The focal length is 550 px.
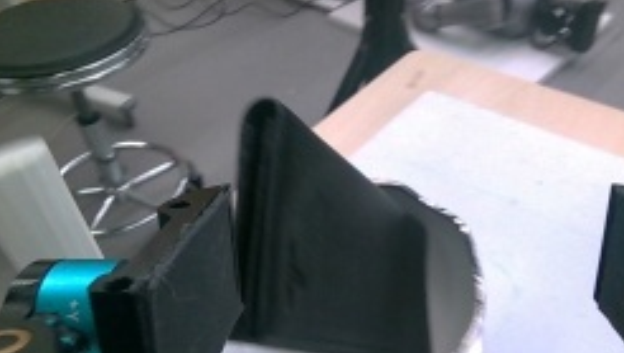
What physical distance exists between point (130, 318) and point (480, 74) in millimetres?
641

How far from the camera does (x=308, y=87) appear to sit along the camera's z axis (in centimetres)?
182.0

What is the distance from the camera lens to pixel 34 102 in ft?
6.124

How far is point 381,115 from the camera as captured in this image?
602 mm

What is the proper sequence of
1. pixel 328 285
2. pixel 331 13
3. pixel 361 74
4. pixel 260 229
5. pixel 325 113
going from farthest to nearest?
pixel 331 13 → pixel 325 113 → pixel 361 74 → pixel 328 285 → pixel 260 229

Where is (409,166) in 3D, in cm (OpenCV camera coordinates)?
(9.4, -0.9, 51.8)

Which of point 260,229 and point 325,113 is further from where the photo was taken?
point 325,113

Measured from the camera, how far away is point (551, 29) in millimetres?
1727

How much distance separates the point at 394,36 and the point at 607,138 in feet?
2.139

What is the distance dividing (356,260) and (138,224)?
3.747 ft

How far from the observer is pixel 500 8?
68.74 inches

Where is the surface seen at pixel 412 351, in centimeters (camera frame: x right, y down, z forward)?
(5.3, 9.2, 27.9)

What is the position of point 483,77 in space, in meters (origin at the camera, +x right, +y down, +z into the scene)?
(0.205, -0.118, 0.647)

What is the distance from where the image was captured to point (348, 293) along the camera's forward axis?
242mm

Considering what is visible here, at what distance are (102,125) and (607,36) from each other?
1.689 meters

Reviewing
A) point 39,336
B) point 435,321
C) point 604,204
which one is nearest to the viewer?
point 39,336

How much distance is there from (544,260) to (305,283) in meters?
0.281

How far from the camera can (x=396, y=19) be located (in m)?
1.107

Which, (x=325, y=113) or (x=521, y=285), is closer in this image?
(x=521, y=285)

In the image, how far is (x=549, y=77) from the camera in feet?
5.595

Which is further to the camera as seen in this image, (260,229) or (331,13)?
(331,13)

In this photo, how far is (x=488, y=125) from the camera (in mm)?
556

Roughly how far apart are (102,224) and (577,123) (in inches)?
43.22
